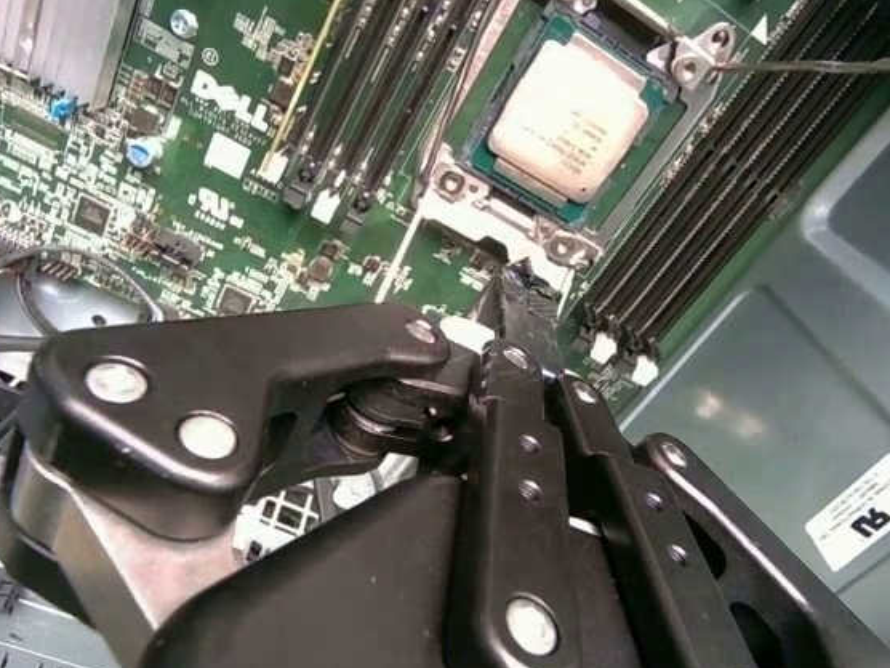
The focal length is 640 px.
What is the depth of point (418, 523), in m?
0.078
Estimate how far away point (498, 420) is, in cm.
9.7
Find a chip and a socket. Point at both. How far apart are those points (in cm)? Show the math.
Chip: at (572, 116), depth ~ 20.6 cm
Socket: at (453, 185), depth ~ 22.0 cm
Offset in the image plane ~ 4.3 cm
Depth offset = 22.0 - 20.6 = 1.4 cm
Distance = sqrt(offset in the image plane**2 + depth offset**2) = sqrt(4.3**2 + 1.4**2) = 4.5 cm
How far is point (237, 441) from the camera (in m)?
0.071
